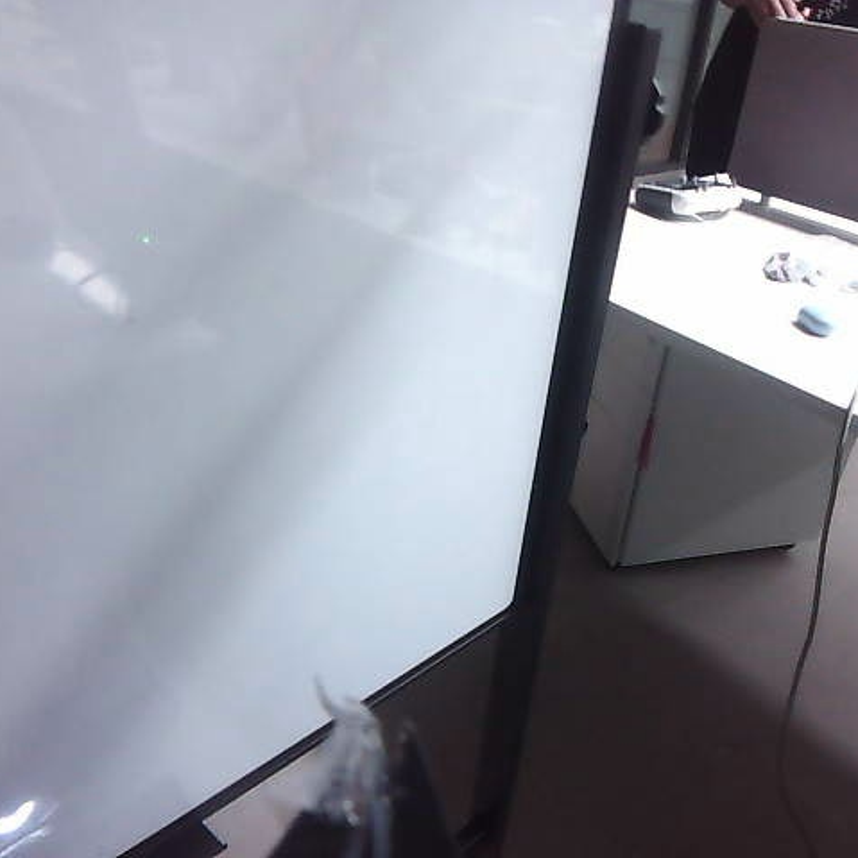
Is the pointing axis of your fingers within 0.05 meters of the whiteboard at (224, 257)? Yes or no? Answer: No
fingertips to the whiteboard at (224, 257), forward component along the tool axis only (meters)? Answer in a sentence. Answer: It's 0.309 meters.
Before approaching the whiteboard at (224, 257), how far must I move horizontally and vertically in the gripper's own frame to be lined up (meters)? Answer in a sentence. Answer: Go 0.105 meters to the left and 0.035 meters down.
